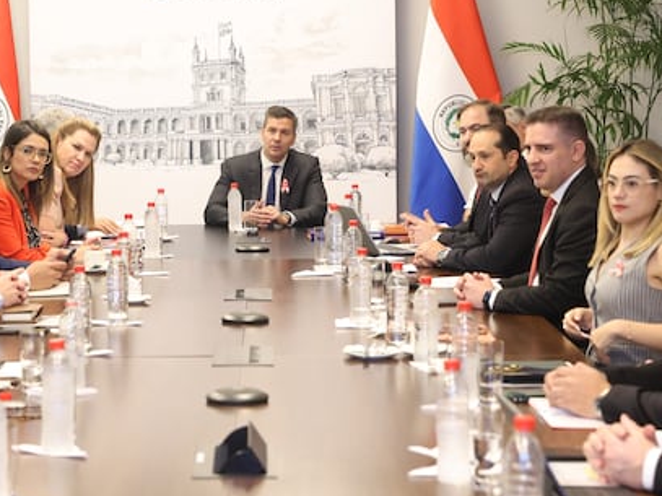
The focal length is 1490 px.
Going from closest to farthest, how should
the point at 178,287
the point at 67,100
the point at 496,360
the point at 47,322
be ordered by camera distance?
1. the point at 496,360
2. the point at 47,322
3. the point at 178,287
4. the point at 67,100

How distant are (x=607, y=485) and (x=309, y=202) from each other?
20.0ft

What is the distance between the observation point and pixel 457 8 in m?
9.55

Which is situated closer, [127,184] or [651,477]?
[651,477]

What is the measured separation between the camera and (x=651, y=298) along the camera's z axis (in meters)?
4.65

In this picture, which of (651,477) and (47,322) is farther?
(47,322)

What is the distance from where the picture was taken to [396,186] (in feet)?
32.0

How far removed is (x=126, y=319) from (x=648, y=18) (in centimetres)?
552

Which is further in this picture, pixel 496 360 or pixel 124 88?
pixel 124 88

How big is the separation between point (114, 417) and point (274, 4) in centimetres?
625

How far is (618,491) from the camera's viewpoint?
2867 millimetres

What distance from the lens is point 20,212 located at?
23.8 ft

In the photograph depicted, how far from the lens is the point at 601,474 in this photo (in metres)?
2.94

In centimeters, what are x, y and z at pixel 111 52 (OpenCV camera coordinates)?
(-139, -124, 935)

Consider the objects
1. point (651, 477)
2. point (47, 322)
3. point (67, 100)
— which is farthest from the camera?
point (67, 100)

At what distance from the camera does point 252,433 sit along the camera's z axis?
9.84 feet

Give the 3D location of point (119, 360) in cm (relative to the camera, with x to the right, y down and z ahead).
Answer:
(-61, 32, 425)

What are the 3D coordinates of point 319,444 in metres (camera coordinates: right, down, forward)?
(-0.02, 0.42, 3.18)

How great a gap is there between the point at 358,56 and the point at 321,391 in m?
5.95

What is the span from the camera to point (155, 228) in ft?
23.5

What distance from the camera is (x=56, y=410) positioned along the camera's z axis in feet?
10.2

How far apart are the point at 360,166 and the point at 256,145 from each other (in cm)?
69

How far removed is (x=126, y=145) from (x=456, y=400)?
6.79 m
